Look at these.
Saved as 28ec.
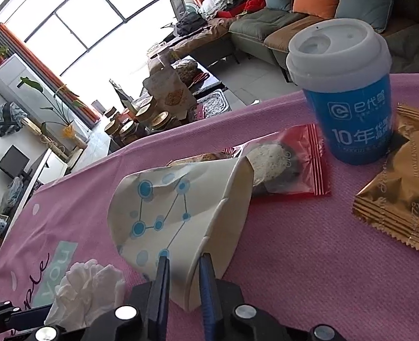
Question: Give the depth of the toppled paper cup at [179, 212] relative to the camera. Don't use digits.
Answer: Thirteen centimetres

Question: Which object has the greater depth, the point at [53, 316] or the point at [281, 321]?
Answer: The point at [53, 316]

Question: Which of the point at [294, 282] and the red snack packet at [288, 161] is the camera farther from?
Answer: The red snack packet at [288, 161]

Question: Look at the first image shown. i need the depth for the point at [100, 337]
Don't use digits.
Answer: Six centimetres

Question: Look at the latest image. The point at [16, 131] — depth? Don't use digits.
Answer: Two hundred seventy centimetres

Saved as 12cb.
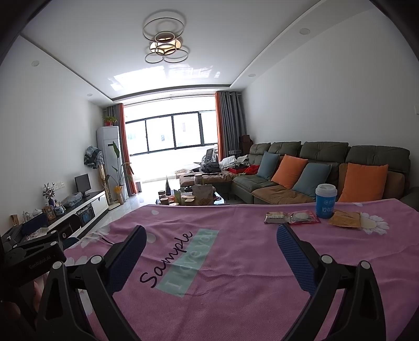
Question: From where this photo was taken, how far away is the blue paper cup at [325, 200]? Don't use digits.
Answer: Thirty-two centimetres

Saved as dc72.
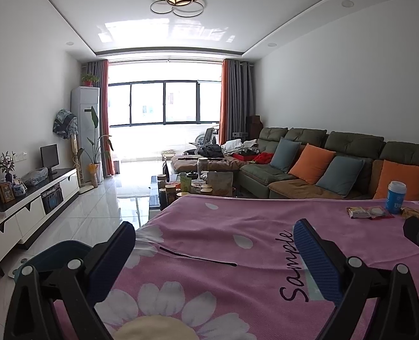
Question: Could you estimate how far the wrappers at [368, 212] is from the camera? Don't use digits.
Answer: Thirty-three centimetres

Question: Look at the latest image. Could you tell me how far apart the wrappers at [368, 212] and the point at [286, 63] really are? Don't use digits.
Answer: Three hundred fourteen centimetres

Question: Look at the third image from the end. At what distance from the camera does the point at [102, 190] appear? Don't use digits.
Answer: Twenty-eight centimetres

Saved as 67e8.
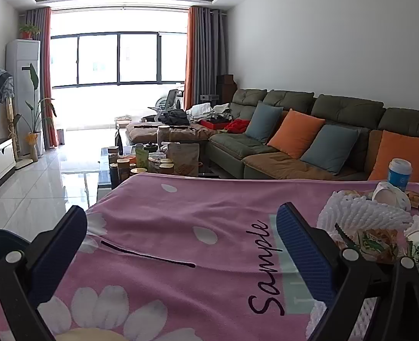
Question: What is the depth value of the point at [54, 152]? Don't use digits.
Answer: Three hundred two centimetres

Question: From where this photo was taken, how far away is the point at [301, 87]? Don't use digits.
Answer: Two hundred thirty-two centimetres

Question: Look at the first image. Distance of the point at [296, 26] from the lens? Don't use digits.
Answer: One hundred twenty-nine centimetres

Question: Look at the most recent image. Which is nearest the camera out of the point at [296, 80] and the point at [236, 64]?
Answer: The point at [296, 80]

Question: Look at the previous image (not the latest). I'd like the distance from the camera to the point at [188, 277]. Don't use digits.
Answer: Twenty-three centimetres

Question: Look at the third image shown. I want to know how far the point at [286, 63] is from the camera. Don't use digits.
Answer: Two hundred seventy centimetres

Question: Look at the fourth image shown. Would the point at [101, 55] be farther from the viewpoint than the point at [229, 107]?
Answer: Yes

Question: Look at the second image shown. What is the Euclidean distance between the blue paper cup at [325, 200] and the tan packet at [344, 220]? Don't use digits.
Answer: Seven centimetres

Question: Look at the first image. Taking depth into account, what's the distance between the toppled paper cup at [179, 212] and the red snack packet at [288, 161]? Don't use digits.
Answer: Eight centimetres

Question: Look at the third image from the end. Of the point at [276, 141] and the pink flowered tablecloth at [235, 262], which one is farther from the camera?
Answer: The point at [276, 141]

